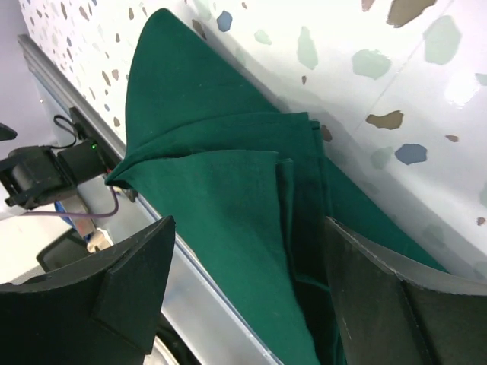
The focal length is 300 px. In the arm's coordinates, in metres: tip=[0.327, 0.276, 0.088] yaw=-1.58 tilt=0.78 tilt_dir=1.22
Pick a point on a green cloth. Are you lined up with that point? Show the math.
Green cloth: pixel (239, 169)
Spot straight below the gripper: (249, 221)
Error right in the image ~ -0.010 m
Error up in the image ~ 0.025 m
Image right, in the arm's axes = (cos(yaw), sin(yaw)) = (cos(-1.58), sin(-1.58)) = (-0.009, -1.000)
Image up, in the arm's axes = (-sin(yaw), cos(yaw)) = (1.000, -0.009)
Move = error right * image right + error up * image up = -0.010 * (-0.009, -1.000) + 0.025 * (1.000, -0.009) = (0.025, 0.010) m
Goal = tip + move = (0.327, 0.276) + (0.025, 0.010) = (0.352, 0.286) m
Length of the move = sqrt(0.025**2 + 0.010**2) = 0.027 m
Lined up (within 0.02 m)? 0.027 >= 0.02, so no
